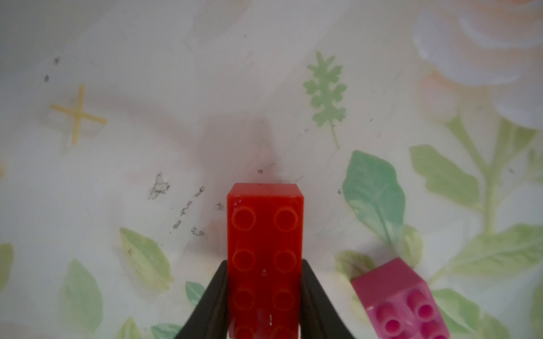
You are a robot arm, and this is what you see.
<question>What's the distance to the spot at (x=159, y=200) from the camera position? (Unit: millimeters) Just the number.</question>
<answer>113</answer>
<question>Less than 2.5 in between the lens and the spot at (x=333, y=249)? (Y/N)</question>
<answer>N</answer>
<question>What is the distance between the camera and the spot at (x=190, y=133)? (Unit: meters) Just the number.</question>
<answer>0.108</answer>
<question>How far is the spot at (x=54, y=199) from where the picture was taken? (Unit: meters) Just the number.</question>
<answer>0.115</answer>
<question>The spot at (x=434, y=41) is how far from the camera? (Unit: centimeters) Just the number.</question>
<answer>9.8</answer>
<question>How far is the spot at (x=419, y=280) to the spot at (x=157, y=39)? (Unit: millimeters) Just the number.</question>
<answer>180</answer>
